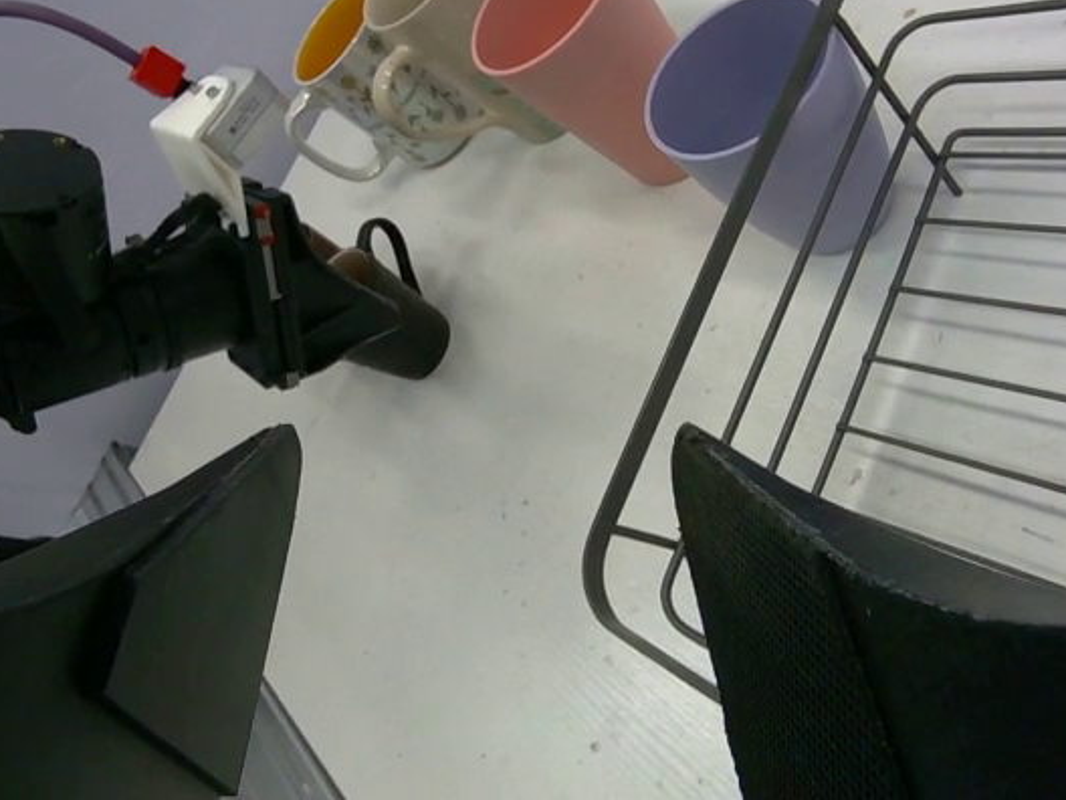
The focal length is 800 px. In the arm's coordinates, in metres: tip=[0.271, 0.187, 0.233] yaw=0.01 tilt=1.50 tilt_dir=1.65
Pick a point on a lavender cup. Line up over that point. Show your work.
Lavender cup: pixel (717, 87)
Going straight down, the gripper lands at: (888, 630)
Error right in the image ≈ 0.012 m, ignoring height (the point only appears left of the landing spot because of the viewpoint)
Error up in the image ≈ 0.210 m
Image right, in the arm's axes = (cos(yaw), sin(yaw)) = (cos(0.01), sin(0.01)) = (1.000, 0.010)
Image up, in the arm's axes = (-sin(yaw), cos(yaw)) = (-0.010, 1.000)
Move = error right × image right + error up × image up = 0.012 × (1.000, 0.010) + 0.210 × (-0.010, 1.000) = (0.010, 0.210) m
Target = tip + move = (0.271, 0.187) + (0.010, 0.210) = (0.281, 0.397) m
Length of the move = √(0.010² + 0.210²) = 0.210 m
Lined up to begin with (within 0.02 m)? 0.210 ≥ 0.02, so no
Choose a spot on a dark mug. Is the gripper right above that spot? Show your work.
Dark mug: pixel (412, 350)
Going straight down, the gripper lands at: (888, 630)
Error right in the image ≈ -0.227 m
Error up in the image ≈ 0.197 m
Image right, in the arm's axes = (cos(yaw), sin(yaw)) = (cos(0.01), sin(0.01)) = (1.000, 0.010)
Image up, in the arm's axes = (-sin(yaw), cos(yaw)) = (-0.010, 1.000)
Move = error right × image right + error up × image up = -0.227 × (1.000, 0.010) + 0.197 × (-0.010, 1.000) = (-0.229, 0.195) m
Target = tip + move = (0.271, 0.187) + (-0.229, 0.195) = (0.042, 0.382) m
Length of the move = √((-0.229)² + 0.195²) = 0.301 m
Lined up (within 0.02 m)? 0.301 ≥ 0.02, so no
